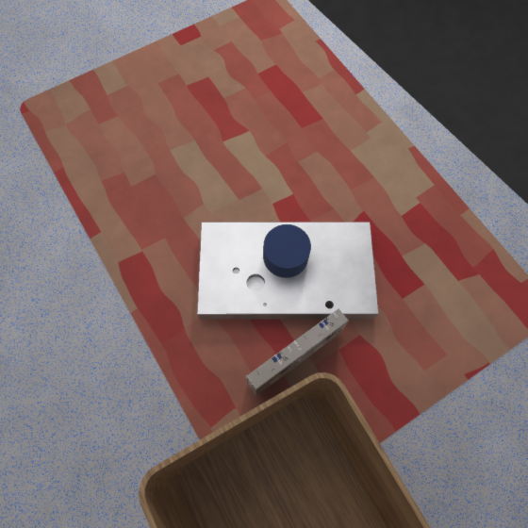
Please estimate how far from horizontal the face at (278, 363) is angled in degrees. Around 1°
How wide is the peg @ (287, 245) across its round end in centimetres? Around 5 cm
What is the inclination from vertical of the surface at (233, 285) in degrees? Around 90°
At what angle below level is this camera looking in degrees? Around 69°
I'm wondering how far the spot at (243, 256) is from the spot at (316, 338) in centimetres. Around 14 cm
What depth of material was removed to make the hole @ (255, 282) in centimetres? Around 1 cm
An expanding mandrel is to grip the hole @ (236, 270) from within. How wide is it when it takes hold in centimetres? Around 1 cm
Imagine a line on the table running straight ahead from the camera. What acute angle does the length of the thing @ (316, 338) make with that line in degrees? Around 52°
